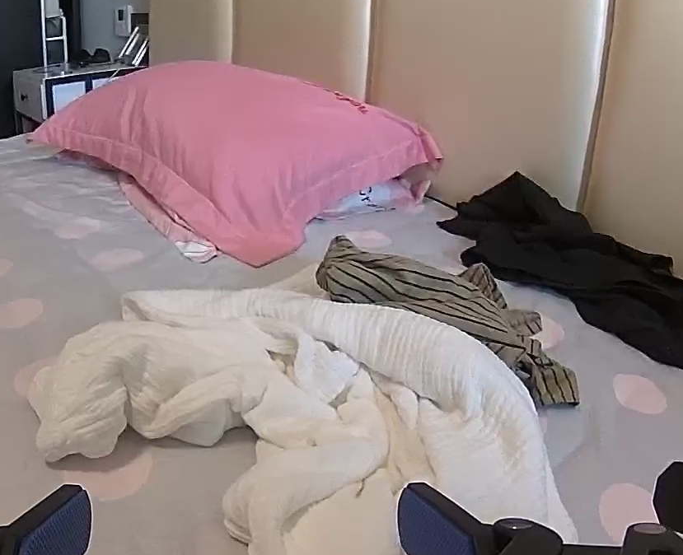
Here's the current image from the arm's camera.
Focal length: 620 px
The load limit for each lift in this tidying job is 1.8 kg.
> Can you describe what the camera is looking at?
The camera is looking across a bed with a grey cover that has pale pink spots. A pink pillow lies near a padded cream headboard, with crumpled white, striped and black fabric items spread in front of it and to the right. Part of a small cabinet with things on top is visible in the far left corner.
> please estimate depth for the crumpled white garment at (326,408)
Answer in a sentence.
The crumpled white garment at (326,408) appears at a camera distance of 18.5 in.
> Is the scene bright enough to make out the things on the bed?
Yes, the light is soft and bright enough to make out the things on the bed clearly.
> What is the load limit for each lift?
The load limit for each lift is 1.8 kg.
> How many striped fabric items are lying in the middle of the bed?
There is one striped fabric item in the middle of the bed.
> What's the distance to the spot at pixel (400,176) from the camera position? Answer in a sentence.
The scene depth at the spot at pixel (400,176) is 40.7 in.
